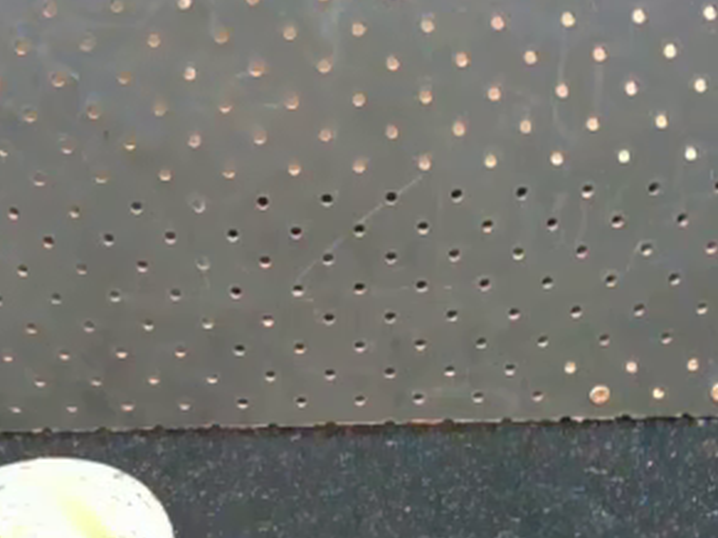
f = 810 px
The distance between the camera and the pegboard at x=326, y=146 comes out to 32.3 centimetres.
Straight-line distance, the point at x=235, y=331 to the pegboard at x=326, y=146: 8.7 centimetres.
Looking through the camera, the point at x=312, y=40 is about 31.0 centimetres away.
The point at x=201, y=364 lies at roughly 34.8 centimetres from the camera.
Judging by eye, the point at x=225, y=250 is 33.3 centimetres from the camera.
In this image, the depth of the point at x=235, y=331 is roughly 34.4 centimetres.
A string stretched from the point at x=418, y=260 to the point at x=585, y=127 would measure 8.1 centimetres.
